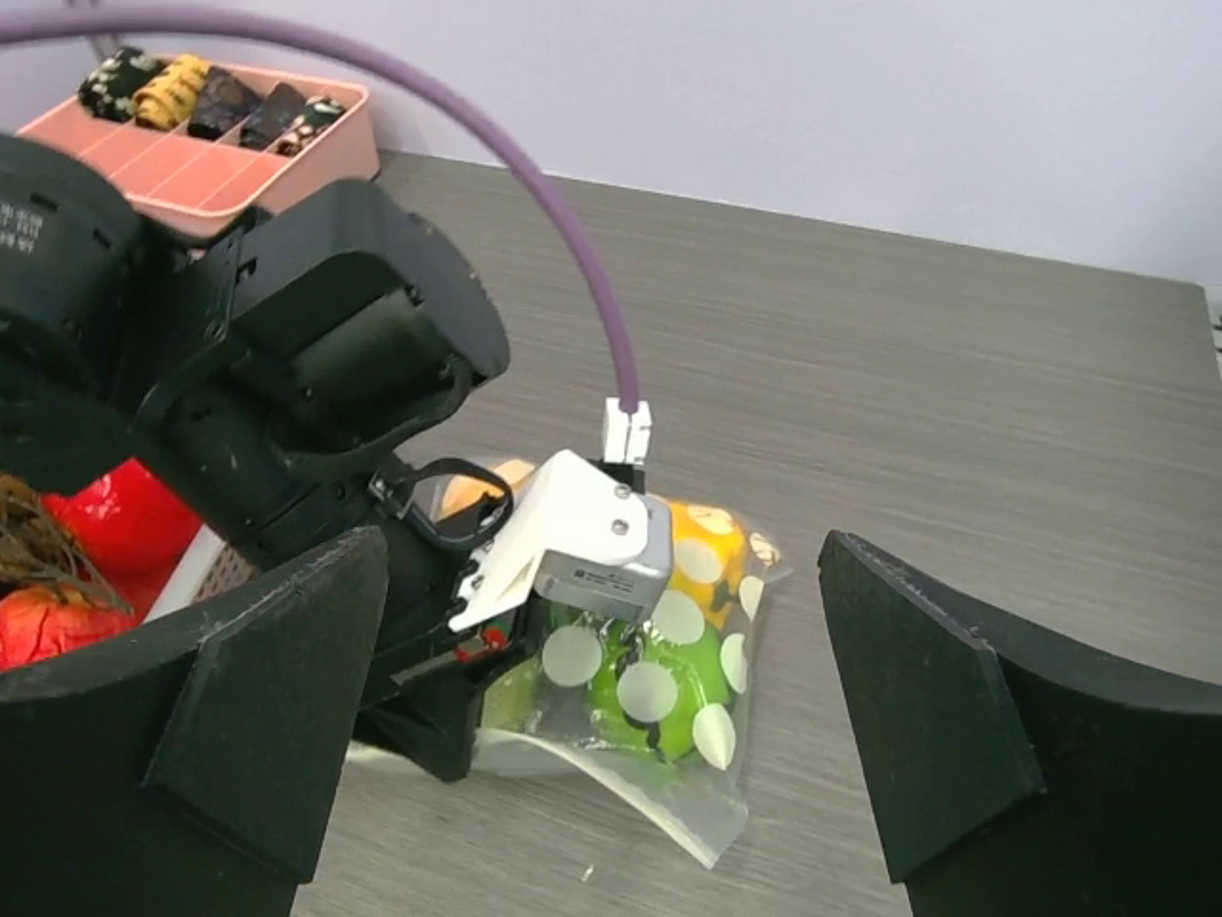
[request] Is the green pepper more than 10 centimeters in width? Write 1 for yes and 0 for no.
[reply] 0
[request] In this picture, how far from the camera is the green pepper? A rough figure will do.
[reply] 37 centimeters.
